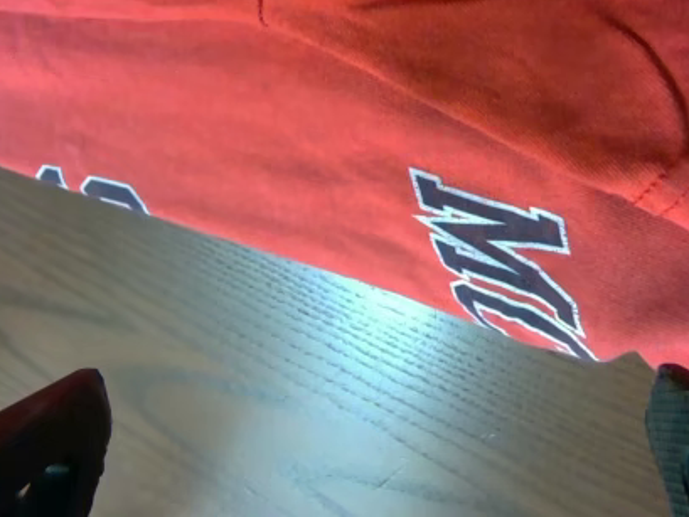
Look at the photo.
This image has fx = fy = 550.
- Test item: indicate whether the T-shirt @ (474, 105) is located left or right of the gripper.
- right
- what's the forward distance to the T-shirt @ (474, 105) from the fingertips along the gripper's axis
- 6.3 centimetres
